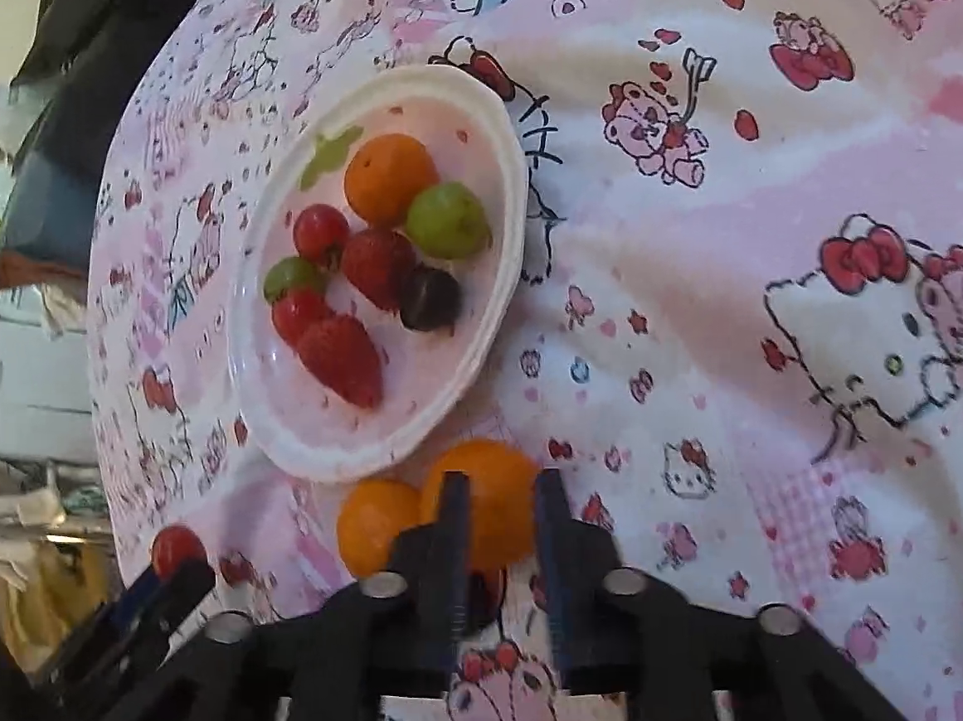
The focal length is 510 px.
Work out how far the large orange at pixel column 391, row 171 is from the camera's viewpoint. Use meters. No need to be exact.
roughly 0.20 m
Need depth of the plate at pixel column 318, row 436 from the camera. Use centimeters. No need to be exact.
roughly 22 cm
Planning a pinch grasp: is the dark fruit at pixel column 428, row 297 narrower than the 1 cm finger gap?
no
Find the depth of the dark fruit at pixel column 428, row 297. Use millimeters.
roughly 194 mm
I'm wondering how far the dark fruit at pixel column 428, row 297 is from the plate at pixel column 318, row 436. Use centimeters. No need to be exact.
roughly 9 cm
